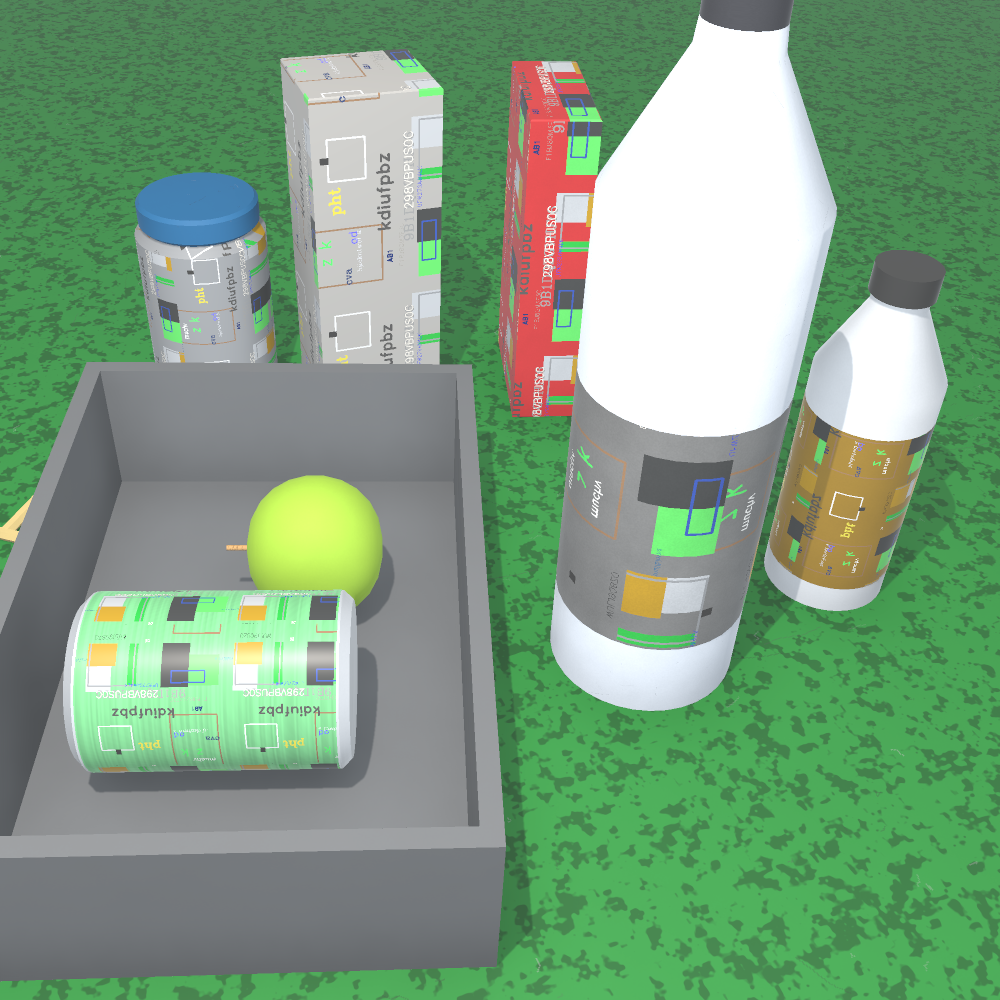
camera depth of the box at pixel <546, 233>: 64.8 cm
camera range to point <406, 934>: 42.6 cm
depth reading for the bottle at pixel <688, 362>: 42.8 cm
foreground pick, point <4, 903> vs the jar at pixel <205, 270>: point <4, 903>
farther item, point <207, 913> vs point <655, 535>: point <655, 535>
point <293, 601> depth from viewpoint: 48.2 cm
